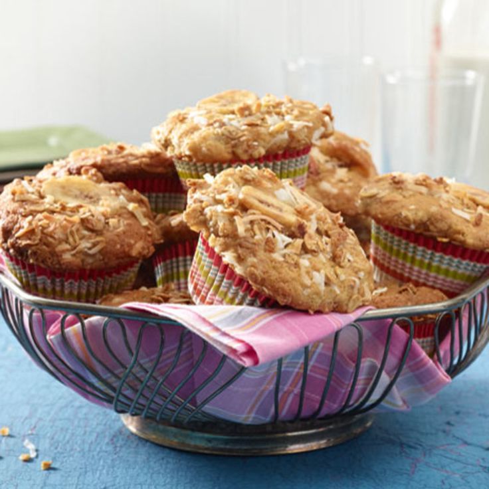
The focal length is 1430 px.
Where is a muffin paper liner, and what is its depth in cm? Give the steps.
Position in the image: (270, 161)
Endpoints: (177, 169), (307, 164)
Size in pixels = √((307 - 177)² + (169 - 164)²) = 130 px
True size ≈ 6.7 cm
Depth = focal length × true size / size in pixels = 1430 × 6.7 / 130 = 73.7 cm
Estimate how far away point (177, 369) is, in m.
0.65
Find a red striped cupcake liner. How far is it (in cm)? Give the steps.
Position in the image: (72, 280)
Endpoints: (10, 272), (131, 284)
Size in pixels = √((131 - 10)² + (284 - 272)²) = 122 px
True size ≈ 6.1 cm
Depth = focal length × true size / size in pixels = 1430 × 6.1 / 122 = 71.5 cm
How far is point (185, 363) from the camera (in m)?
0.65
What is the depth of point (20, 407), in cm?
73.5
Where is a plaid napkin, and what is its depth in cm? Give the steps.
Position in the image: (240, 349)
Endpoints: (50, 355), (449, 379)
Size in pixels = √((449 - 50)² + (379 - 355)²) = 400 px
True size ≈ 18.1 cm
Depth = focal length × true size / size in pixels = 1430 × 18.1 / 400 = 64.7 cm
